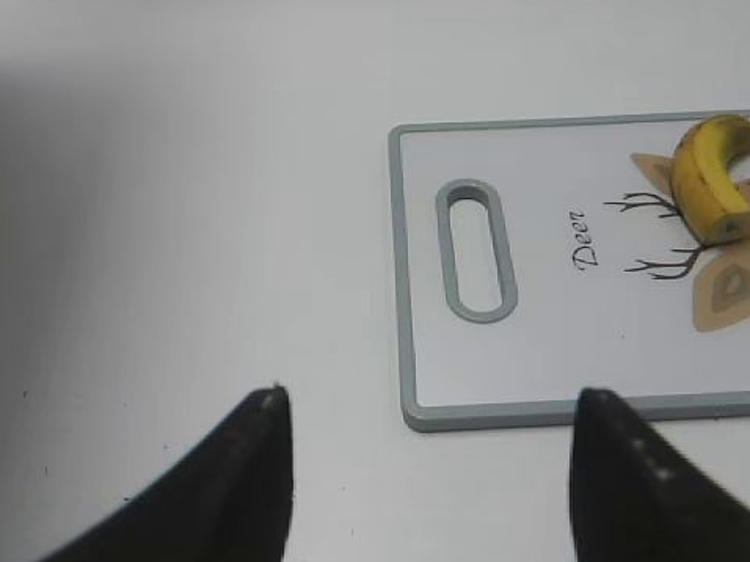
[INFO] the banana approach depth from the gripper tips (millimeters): 315
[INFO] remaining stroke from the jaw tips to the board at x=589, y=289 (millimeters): 298
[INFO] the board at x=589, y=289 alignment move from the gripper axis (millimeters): 94 right, 106 down
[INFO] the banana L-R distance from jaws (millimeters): 167 right
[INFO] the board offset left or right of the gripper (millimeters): 94 right
